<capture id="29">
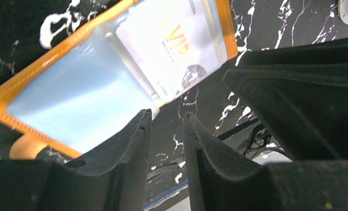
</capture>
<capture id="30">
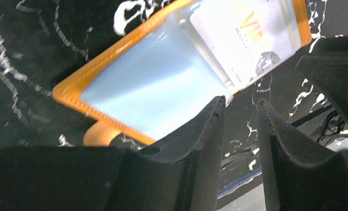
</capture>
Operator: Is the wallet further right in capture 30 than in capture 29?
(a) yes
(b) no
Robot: a
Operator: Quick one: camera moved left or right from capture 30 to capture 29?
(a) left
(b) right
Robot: b
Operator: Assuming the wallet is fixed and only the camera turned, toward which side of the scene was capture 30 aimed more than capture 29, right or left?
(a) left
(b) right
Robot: a
